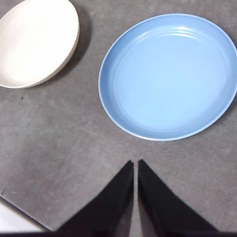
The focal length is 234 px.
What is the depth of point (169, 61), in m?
0.361
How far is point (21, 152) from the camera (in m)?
0.382
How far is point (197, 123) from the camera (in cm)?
30.9
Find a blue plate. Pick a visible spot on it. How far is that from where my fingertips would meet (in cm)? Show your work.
Where the fingertips would meet: pixel (136, 167), depth ~ 12.3 cm
Blue plate: pixel (170, 76), depth ~ 35.3 cm
Ahead = object depth - fingertip depth = 35.3 - 12.3 = 23.0 cm
Right of the fingertips ~ 5.3 cm
Down from the fingertips ~ -8.3 cm
Total distance = sqrt(ahead**2 + right**2 + down**2) = sqrt(23.0**2 + 5.3**2 + (-8.3)**2) = 25.0 cm
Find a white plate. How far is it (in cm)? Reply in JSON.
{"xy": [31, 39], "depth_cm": 45.4}
